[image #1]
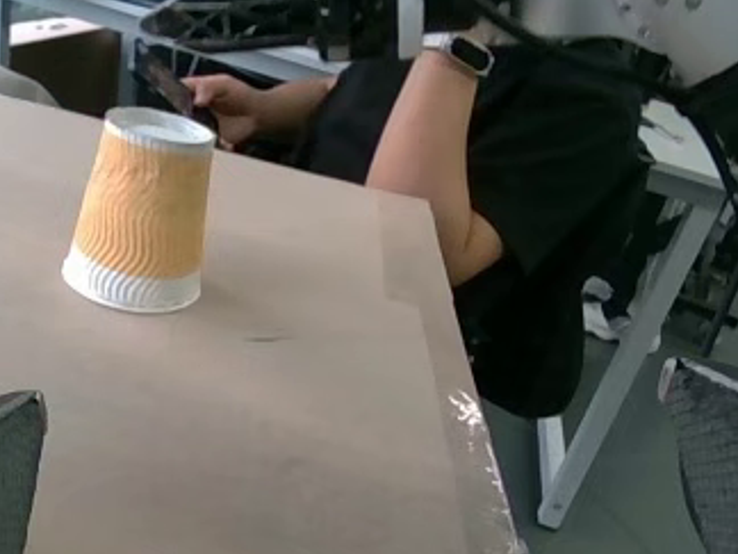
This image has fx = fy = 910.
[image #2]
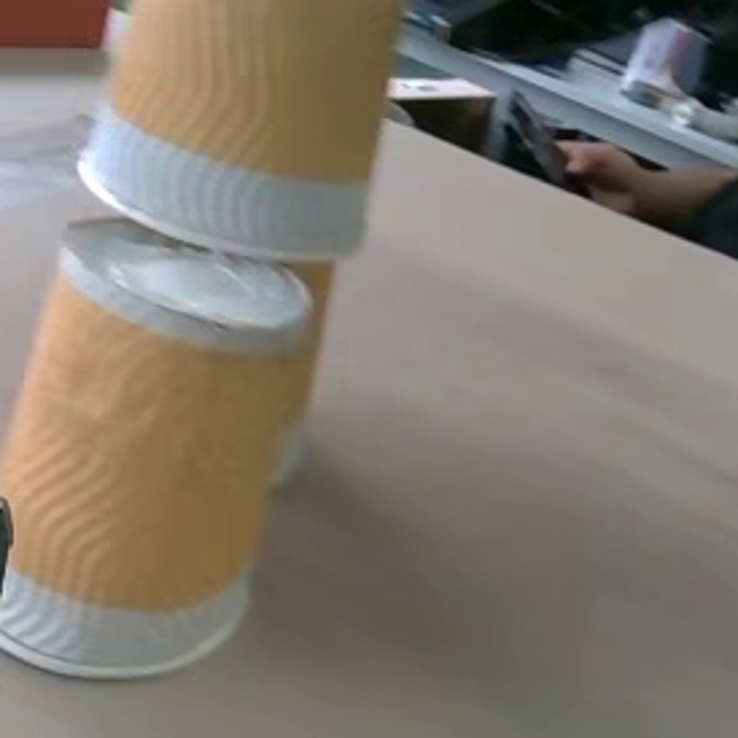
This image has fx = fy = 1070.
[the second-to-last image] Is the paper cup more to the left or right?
Left.
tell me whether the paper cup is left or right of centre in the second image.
Left.
